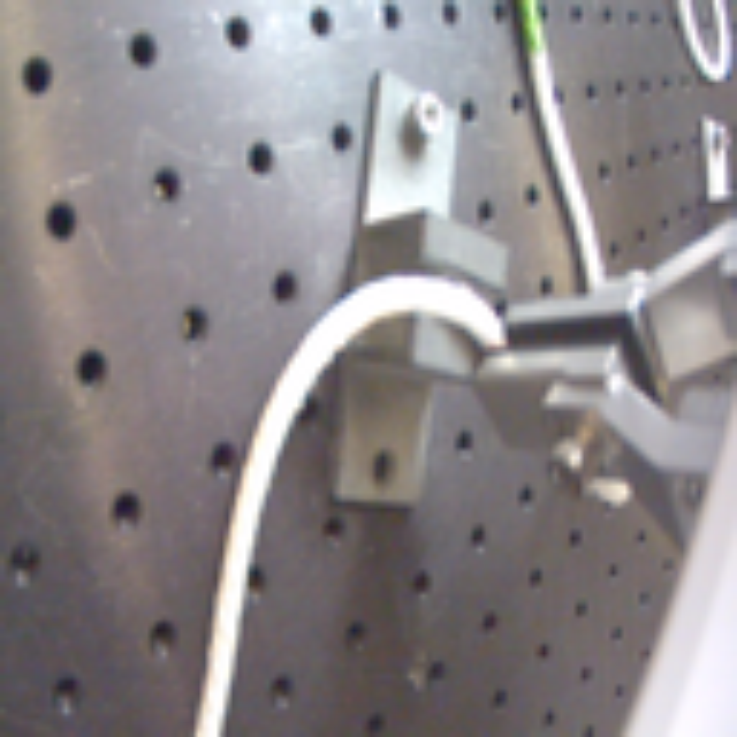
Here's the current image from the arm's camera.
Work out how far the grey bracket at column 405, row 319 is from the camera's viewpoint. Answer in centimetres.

13

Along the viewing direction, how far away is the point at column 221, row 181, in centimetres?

13

